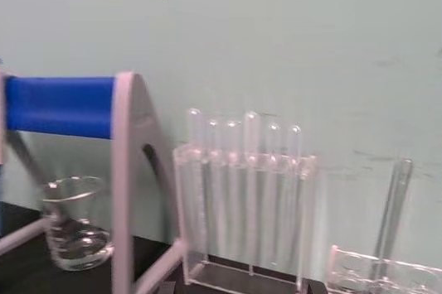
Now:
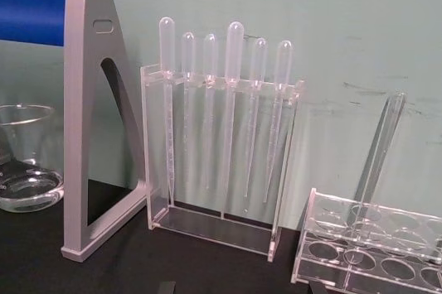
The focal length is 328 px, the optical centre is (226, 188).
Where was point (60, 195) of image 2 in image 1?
[109, 253]
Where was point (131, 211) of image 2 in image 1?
[170, 268]
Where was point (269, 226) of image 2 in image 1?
[295, 279]
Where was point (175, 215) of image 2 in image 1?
[209, 270]
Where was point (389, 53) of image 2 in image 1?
[392, 126]
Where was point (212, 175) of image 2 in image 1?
[241, 233]
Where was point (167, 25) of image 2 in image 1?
[195, 115]
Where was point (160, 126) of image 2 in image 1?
[192, 195]
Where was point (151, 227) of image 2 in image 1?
[187, 283]
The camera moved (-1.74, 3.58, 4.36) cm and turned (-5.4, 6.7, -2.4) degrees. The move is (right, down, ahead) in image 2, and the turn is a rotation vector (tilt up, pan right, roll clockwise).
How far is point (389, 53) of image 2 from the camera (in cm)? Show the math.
Match in image 1: (392, 126)
Lens distortion: small
With the camera's turn undone = (392, 126) rotated by (5.4, -6.7, 2.4) degrees = (352, 103)
Parallax in y = 103 - 53 = 50 px
Pixels from centre = 103 - 188 = -85 px
Depth = (focal length * move down - pixels from centre * move ahead) / parallax = (328 * 3.58 - (-85) * 4.36) / 50 = (1174.24 - (-370.6)) / 50 = 1544.84 / 50 = 30.9 cm
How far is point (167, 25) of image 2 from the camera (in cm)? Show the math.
Match in image 1: (195, 115)
Lens distortion: small
With the camera's turn undone = (195, 115) rotated by (5.4, -6.7, 2.4) degrees = (158, 78)
Parallax in y = 78 - 25 = 53 px
Pixels from centre = 78 - 188 = -110 px
Depth = (focal length * move down - pixels from centre * move ahead) / parallax = (328 * 3.58 - (-110) * 4.36) / 53 = (1174.24 - (-479.6)) / 53 = 1653.84 / 53 = 31.2 cm
